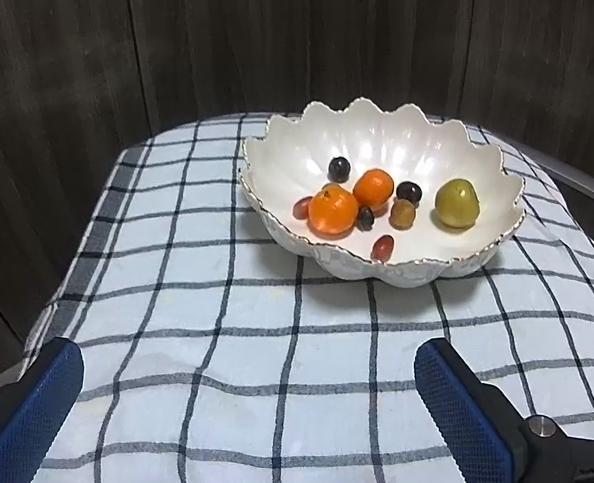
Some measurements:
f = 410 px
sensor-to-surface at column 245, row 35 distance (cm) ... 72.8
depth to the surface at column 393, row 12 (cm) ... 69.6
farther from lens, the surface at column 377, row 481 or the surface at column 488, row 33 ... surface at column 488, row 33
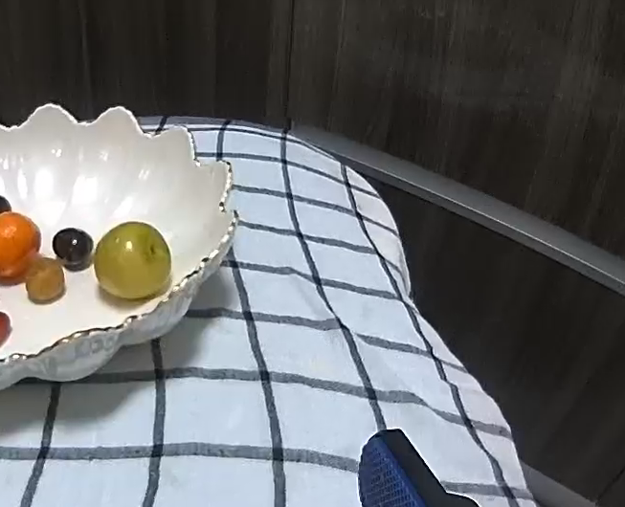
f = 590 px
sensor-to-surface at column 32, row 309 distance (cm) ... 34.1
depth to the surface at column 54, row 433 (cm) ... 27.8
farther from lens, the surface at column 454, row 380 or the surface at column 22, row 371 ... surface at column 454, row 380
